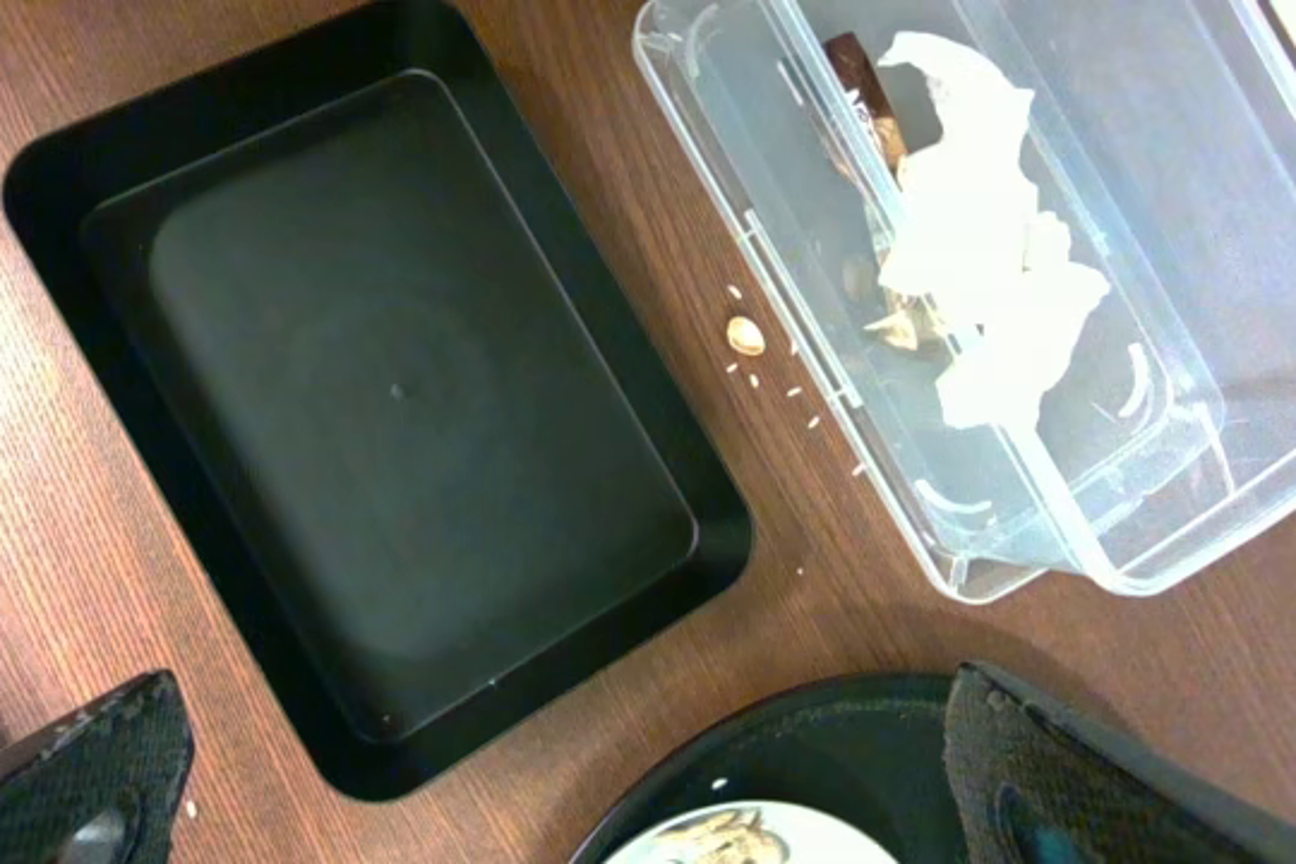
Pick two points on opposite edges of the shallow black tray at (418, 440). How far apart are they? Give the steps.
True size ≈ 28.1 cm
Edge pixels: (206, 72), (562, 690)
Size in the image = √((562 - 206)² + (690 - 72)²) = 713 px
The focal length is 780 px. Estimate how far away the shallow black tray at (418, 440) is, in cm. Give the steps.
Depth = focal length · true size / size in the image = 780 · 28.1 / 713 = 30.7 cm
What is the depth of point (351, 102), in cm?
34.1
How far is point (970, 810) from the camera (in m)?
0.089
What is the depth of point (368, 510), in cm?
32.3
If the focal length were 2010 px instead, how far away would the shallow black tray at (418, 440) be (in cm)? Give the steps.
Depth = focal length · true size / size in the image = 2010 · 28.1 / 713 = 79.2 cm
